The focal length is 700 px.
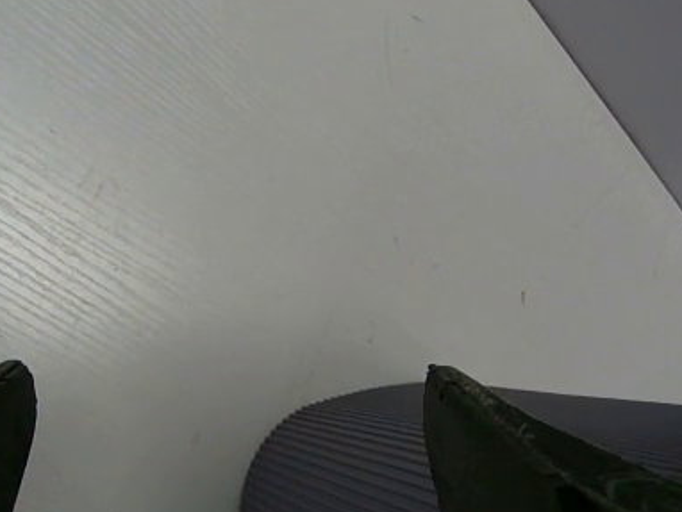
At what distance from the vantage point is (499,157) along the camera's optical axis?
18.78 inches

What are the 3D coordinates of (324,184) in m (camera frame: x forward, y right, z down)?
(0.382, -0.010, -0.038)

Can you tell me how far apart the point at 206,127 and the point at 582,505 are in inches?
11.26

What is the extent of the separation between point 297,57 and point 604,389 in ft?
1.177

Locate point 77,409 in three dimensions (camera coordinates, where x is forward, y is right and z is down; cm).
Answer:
(29.1, -11.5, 6.7)

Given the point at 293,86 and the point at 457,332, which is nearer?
the point at 293,86

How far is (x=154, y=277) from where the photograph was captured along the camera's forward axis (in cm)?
31.7

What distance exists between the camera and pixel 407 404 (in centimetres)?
35.3

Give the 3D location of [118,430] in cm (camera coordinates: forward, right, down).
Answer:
(30.4, -10.0, 7.9)

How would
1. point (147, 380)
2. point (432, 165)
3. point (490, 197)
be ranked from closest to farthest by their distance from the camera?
point (147, 380)
point (432, 165)
point (490, 197)

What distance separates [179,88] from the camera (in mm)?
327

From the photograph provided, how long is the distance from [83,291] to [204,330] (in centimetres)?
6.4

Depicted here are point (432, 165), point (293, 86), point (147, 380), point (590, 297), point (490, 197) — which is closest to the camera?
point (147, 380)

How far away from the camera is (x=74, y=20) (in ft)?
0.964

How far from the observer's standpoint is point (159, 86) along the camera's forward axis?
0.320 meters

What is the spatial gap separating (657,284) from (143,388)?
46.0 cm

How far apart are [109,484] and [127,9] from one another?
21.4cm

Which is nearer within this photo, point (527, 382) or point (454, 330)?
point (454, 330)

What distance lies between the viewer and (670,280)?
0.623 meters

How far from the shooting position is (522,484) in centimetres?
9.5

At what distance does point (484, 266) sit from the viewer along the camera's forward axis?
1.537 ft

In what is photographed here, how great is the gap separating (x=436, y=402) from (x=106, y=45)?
9.37 inches

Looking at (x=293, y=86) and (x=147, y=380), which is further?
(x=293, y=86)
